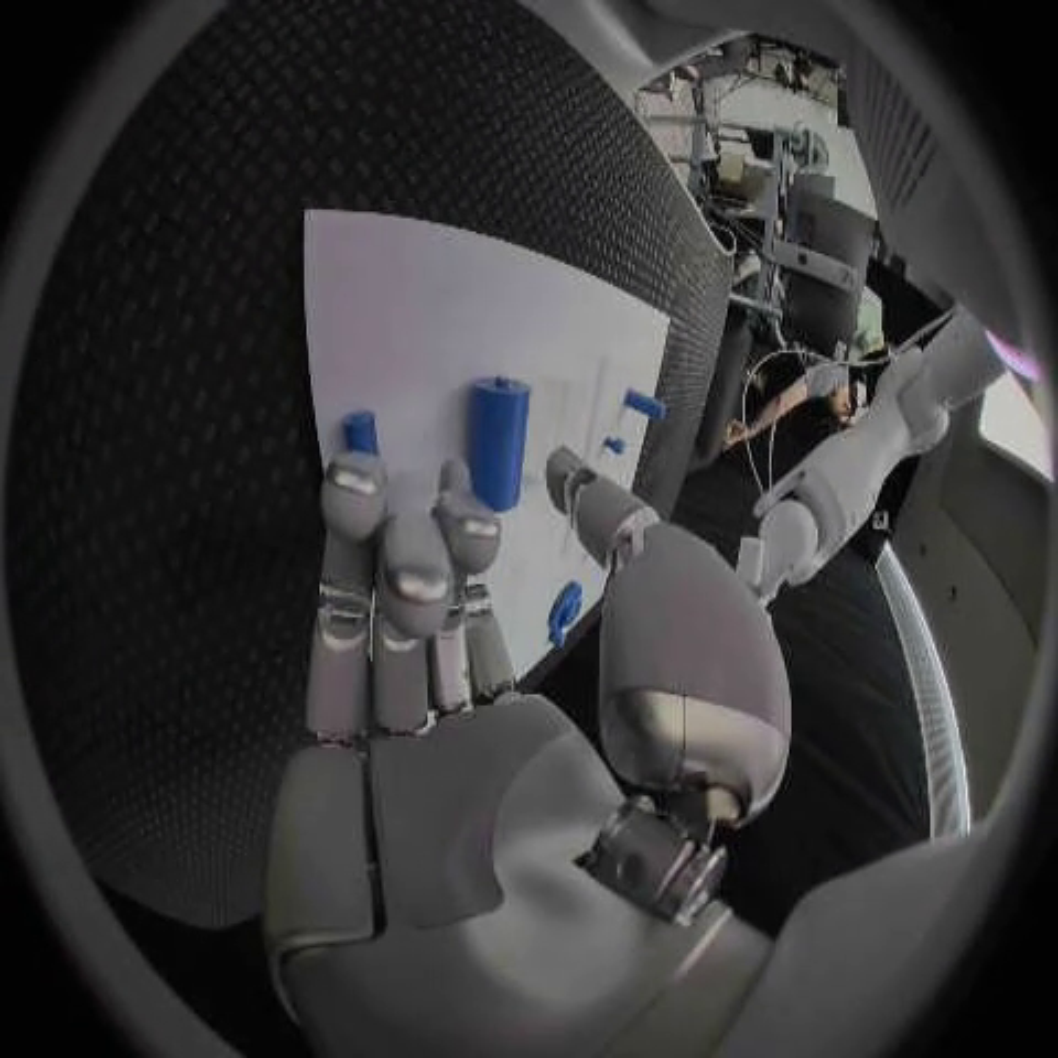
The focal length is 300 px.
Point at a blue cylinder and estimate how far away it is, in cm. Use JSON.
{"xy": [499, 437], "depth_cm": 15.0}
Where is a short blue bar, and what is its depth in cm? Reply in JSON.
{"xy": [362, 433], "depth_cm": 11.1}
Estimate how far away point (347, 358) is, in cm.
10.7
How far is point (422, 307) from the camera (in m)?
0.121
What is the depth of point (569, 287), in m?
0.179
